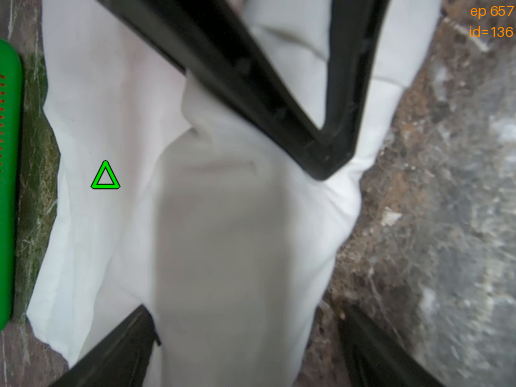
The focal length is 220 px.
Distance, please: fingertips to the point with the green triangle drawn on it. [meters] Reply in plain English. Something like 0.134 metres.
